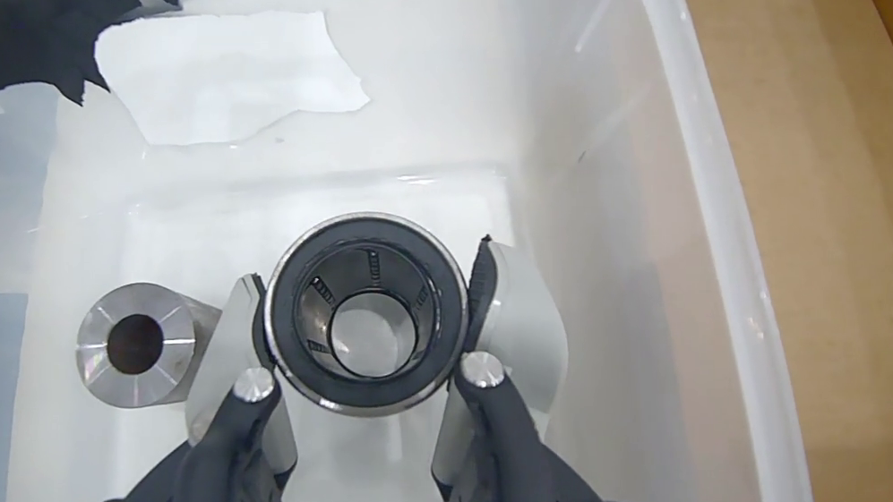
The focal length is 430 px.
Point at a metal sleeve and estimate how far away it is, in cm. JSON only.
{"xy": [134, 347], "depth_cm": 12.9}
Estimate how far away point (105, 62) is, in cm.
11.5
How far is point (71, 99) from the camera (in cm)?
12.3
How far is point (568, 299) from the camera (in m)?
0.14
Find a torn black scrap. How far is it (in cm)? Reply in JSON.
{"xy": [49, 17], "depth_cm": 10.1}
